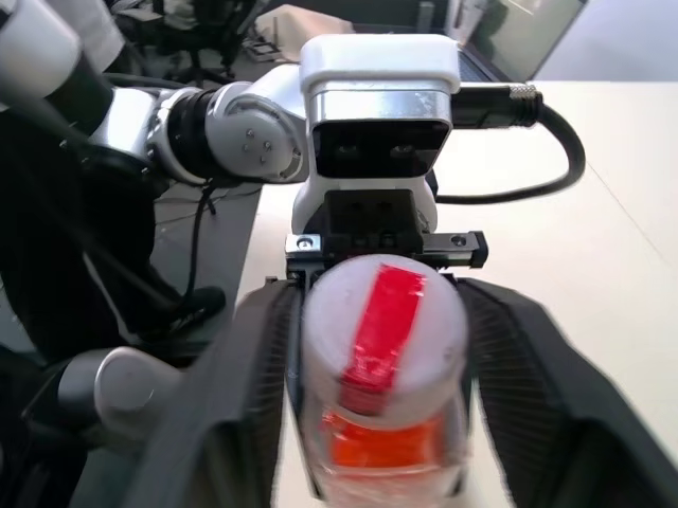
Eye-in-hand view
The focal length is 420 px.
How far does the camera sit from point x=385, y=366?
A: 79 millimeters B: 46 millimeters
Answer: A
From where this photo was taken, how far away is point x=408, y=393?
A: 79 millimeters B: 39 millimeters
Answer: A
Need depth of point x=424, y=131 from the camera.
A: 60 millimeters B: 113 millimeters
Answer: B
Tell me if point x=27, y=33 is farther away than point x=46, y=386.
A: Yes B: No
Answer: B
